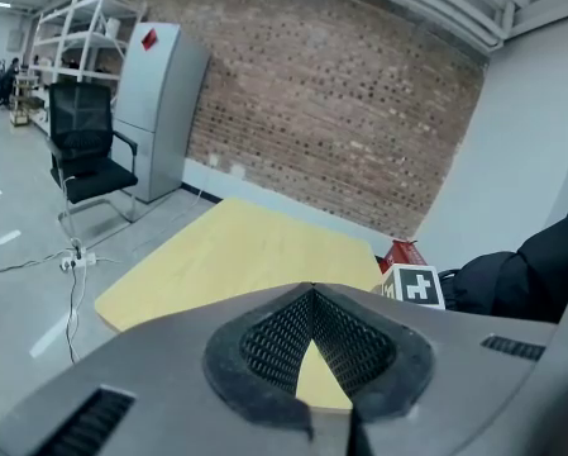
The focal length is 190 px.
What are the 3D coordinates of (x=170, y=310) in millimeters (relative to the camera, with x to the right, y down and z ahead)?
(-198, 149, 313)

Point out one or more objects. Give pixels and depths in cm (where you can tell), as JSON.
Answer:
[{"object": "brick wall", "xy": [333, 95], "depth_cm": 132.9}, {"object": "black office chair", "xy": [87, 153]}, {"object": "grey cabinet", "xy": [162, 109], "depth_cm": 118.9}]

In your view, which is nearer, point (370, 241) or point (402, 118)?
point (402, 118)

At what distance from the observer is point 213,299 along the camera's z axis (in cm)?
36.3

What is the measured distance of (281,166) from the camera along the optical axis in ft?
5.641

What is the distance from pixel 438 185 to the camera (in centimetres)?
148.9

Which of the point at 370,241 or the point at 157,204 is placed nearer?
the point at 157,204

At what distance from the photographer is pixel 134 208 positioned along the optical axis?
1491 mm

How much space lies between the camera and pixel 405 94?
1.179m

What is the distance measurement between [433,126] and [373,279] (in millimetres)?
1650

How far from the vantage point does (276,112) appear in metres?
1.491

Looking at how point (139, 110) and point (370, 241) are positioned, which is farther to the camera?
point (370, 241)

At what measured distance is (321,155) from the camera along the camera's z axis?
5.237 feet

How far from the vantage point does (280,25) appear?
3.613ft

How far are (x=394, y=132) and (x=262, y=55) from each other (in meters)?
1.377

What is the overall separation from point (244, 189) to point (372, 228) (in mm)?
1365

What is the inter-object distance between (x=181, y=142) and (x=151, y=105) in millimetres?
532

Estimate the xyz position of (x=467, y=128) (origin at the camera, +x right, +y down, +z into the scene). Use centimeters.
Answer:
(173.2, -87.3, 115.8)
